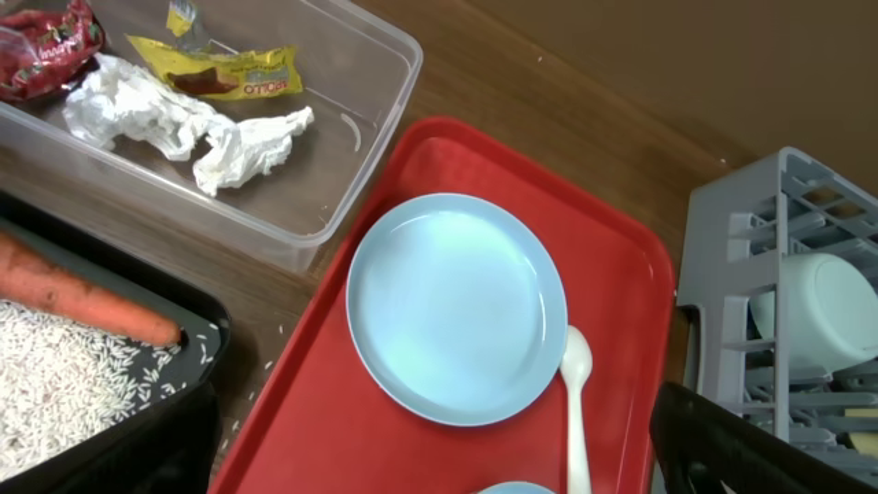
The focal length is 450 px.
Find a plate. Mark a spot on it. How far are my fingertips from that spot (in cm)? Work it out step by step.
Where the fingertips would meet: pixel (434, 406), depth ≈ 9.5 cm
Plate: pixel (458, 303), depth ≈ 36.9 cm
Forward = object depth - fingertip depth = 36.9 - 9.5 = 27.4 cm
Right of the fingertips ≈ 1.7 cm
Down from the fingertips ≈ 1.2 cm
Distance = sqrt(forward^2 + right^2 + down^2) = sqrt(27.4^2 + 1.7^2 + 1.2^2) = 27.5 cm
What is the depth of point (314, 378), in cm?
31.5
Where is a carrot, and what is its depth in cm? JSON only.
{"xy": [37, 283], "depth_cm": 26.0}
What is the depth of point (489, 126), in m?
0.454
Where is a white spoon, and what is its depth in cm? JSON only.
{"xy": [578, 351], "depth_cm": 37.9}
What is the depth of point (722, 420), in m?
0.075
